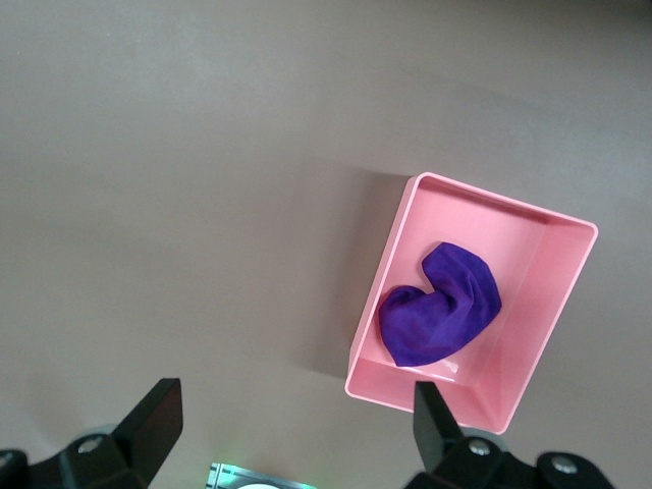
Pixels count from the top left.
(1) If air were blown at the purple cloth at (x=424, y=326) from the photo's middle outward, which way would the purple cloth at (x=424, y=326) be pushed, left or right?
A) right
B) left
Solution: A
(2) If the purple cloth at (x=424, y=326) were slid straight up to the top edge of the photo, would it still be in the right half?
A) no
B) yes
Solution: B
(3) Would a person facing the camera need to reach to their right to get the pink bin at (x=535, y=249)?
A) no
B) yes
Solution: A
